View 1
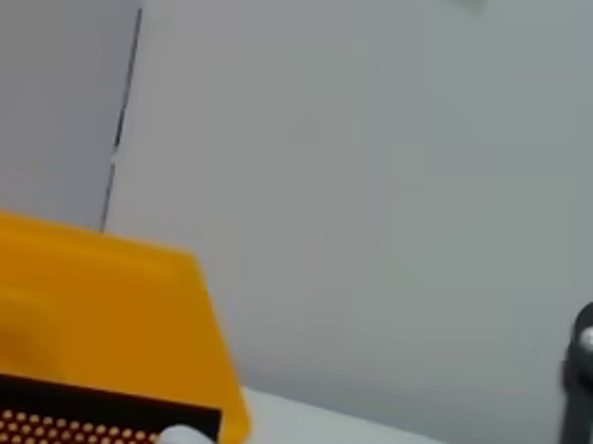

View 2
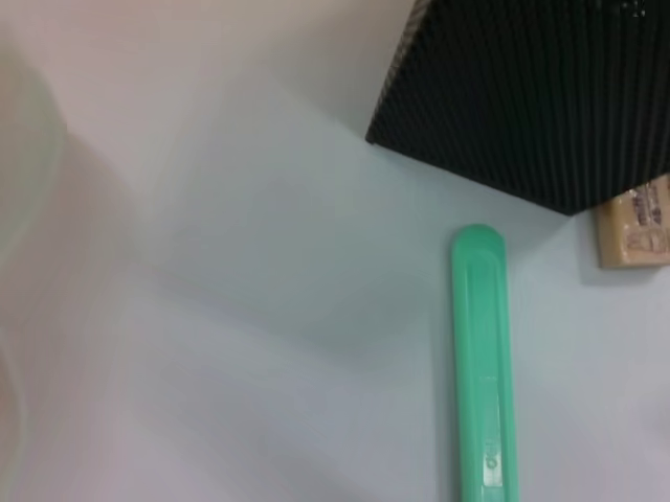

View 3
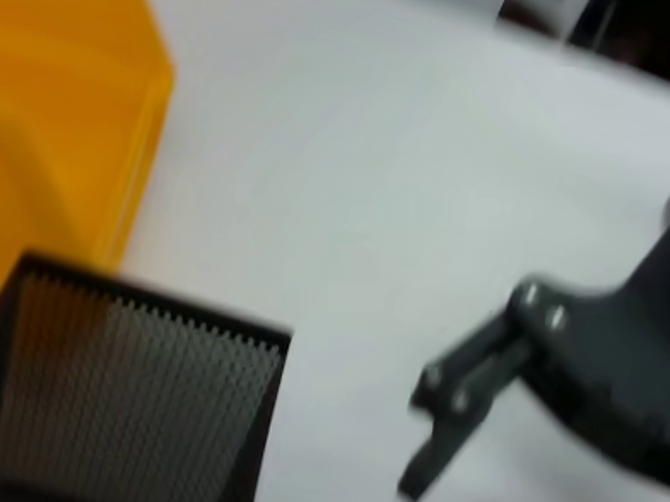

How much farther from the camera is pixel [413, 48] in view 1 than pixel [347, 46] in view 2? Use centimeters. 63.7
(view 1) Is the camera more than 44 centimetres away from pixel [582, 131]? yes
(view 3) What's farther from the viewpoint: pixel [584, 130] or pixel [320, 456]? pixel [584, 130]
